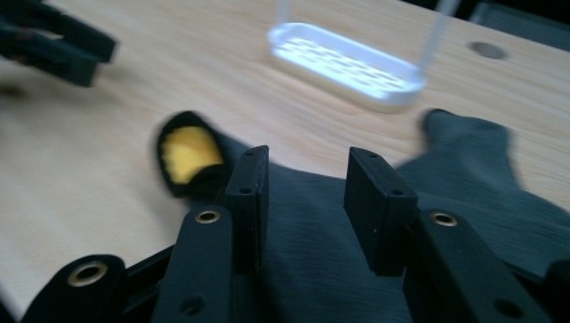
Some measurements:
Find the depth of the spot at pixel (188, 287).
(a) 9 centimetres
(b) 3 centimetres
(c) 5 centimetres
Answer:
c
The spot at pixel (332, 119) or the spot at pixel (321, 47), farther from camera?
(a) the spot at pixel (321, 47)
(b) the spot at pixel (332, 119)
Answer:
a
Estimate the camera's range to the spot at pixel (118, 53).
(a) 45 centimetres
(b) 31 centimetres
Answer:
b
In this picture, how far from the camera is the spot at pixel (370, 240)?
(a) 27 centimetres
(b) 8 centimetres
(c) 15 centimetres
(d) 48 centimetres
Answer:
b
